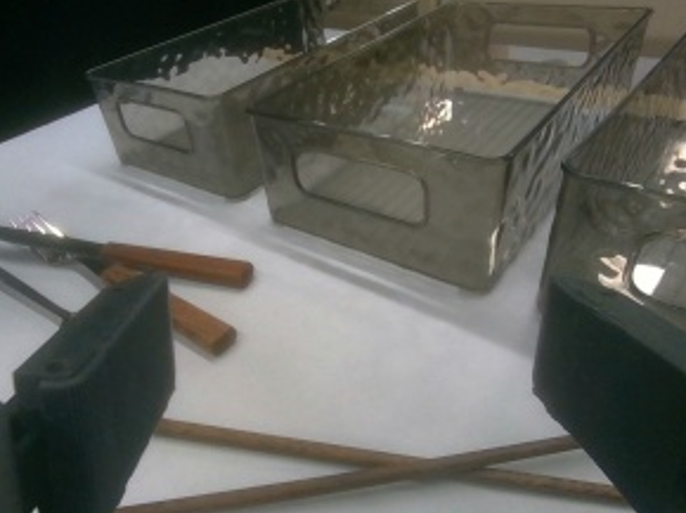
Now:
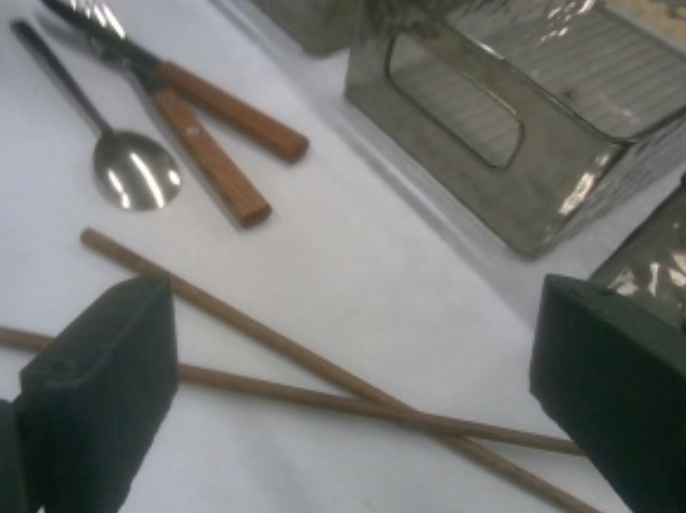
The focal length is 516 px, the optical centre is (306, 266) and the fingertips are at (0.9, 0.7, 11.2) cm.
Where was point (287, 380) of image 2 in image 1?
[295, 476]
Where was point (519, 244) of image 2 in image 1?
[470, 283]
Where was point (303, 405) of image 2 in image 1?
[321, 494]
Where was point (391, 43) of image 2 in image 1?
[293, 163]
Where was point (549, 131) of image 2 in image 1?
[444, 175]
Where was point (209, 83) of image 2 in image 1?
[150, 248]
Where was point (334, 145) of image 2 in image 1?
[276, 260]
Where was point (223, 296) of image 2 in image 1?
[213, 421]
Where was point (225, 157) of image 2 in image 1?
[181, 301]
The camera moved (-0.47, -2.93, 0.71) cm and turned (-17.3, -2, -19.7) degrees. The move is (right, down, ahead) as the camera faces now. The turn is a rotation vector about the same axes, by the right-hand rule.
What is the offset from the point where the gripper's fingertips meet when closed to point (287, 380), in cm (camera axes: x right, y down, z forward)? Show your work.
In image 1: (295, 476)
Lens distortion: small
With the camera's turn undone = (295, 476) rotated by (17.3, 2, 19.7) degrees = (273, 301)
Shift in y = 301 - 380 = -79 px
Pixels from centre = 301 - 266 = 35 px
Depth = (focal length * move down - pixels from centre * move ahead) / shift = (516 * (-2.93) - 35 * 0.71) / (-79) = (-1511.88 - 24.85) / (-79) = -1536.73 / (-79) = 19.5 cm
Right of the camera = (x - centre x) * depth / focal length = (287 - 306) * 19.5 / 516 = -0.7 cm
Down from the camera = (y - centre y) * depth / focal length = (380 - 266) * 19.5 / 516 = 4.3 cm
Offset = (right, down, depth) - fingertips = (-0.7, 4.3, 19.5) - (0.9, 0.7, 11.2) = (-1.6, 3.6, 8.3) cm
Between the fingers? no
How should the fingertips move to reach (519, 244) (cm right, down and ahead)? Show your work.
In image 1: (470, 283)
Lens distortion: small
With the camera's turn undone = (470, 283) rotated by (17.3, 2, 19.7) degrees = (504, 187)
Shift in y = 187 - 244 = -57 px
Pixels from centre = 187 - 266 = -79 px
Depth = (focal length * move down - pixels from centre * move ahead) / shift = (516 * (-2.93) - (-79) * 0.71) / (-57) = (-1511.88 - (-56.09)) / (-57) = -1455.79 / (-57) = 25.5 cm
Right of the camera = (x - centre x) * depth / focal length = (519 - 306) * 25.5 / 516 = 10.5 cm
Down from the camera = (y - centre y) * depth / focal length = (244 - 266) * 25.5 / 516 = -1.1 cm
Offset = (right, down, depth) - fingertips = (10.5, -1.1, 25.5) - (0.9, 0.7, 11.2) = (9.6, -1.8, 14.3) cm
Between the fingers? no
